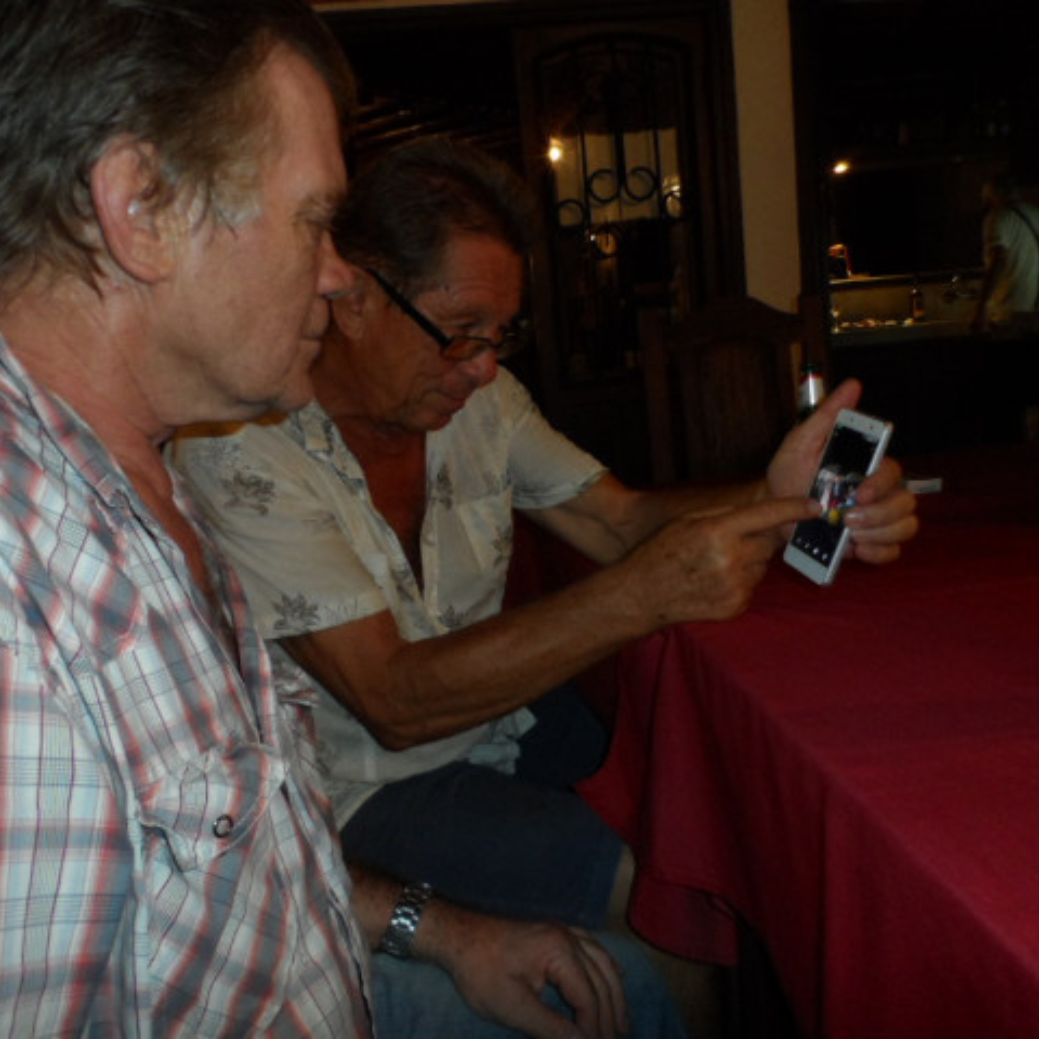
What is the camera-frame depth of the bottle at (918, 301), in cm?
490.0
